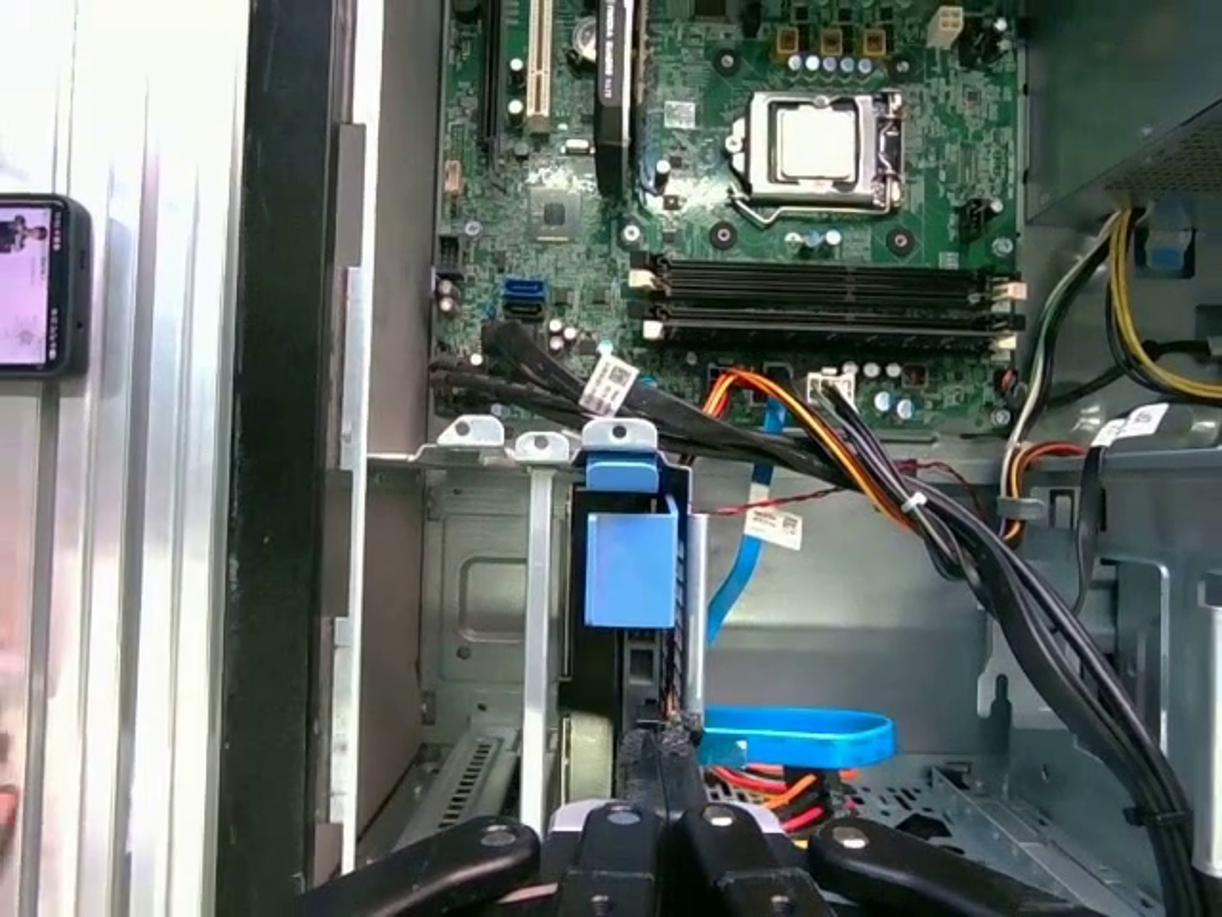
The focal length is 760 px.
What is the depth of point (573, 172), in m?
0.316
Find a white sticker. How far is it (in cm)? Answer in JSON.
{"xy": [774, 526], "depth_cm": 27.3}
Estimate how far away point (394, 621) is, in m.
0.280
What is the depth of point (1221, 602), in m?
0.207
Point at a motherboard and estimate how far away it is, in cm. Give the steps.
Location: (694, 190)
Endpoints: (440, 217), (1018, 217)
Span in the image = 1018 - 440 = 578 px
Physical span ~ 24.4 cm
Distance from the camera = focal length * physical span / span in the image = 760 * 24.4 / 578 = 32.1 cm
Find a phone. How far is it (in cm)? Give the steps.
Location: (44, 228)
Endpoints: (45, 195), (45, 377)
Span in the image = 377 - 195 = 182 px
Physical span ~ 7.8 cm
Distance from the camera = focal length * physical span / span in the image = 760 * 7.8 / 182 = 32.6 cm
